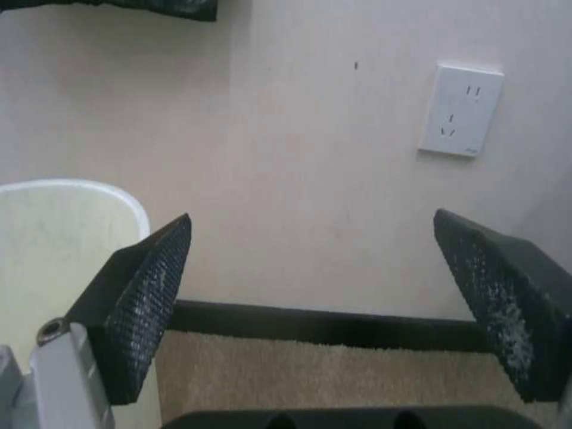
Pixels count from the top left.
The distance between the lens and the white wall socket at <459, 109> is 39 cm.
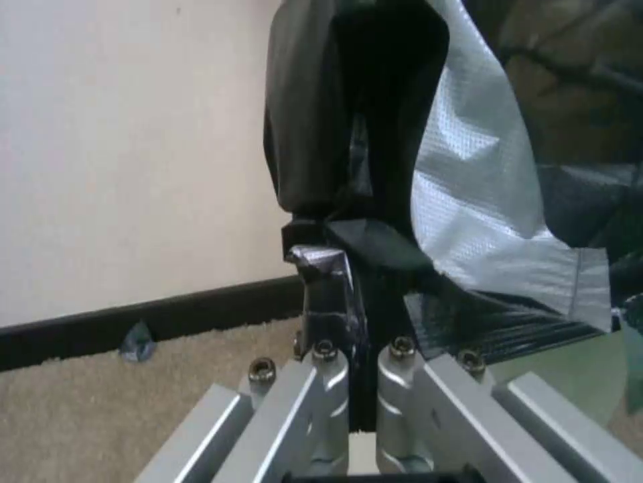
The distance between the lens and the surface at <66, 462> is 34 cm.
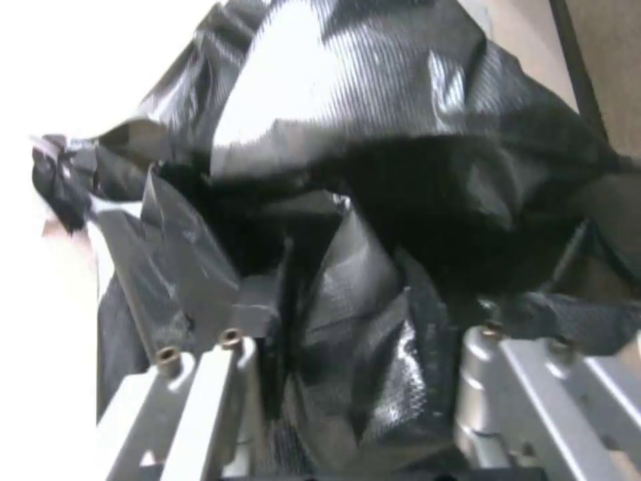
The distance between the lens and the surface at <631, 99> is 61 cm.
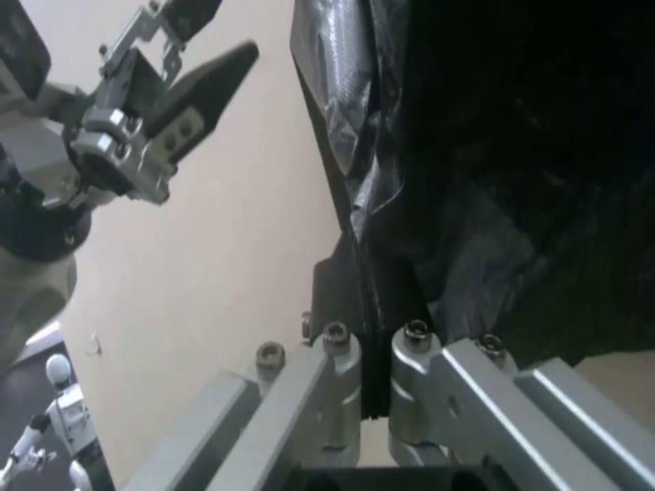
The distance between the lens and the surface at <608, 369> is 28 cm.
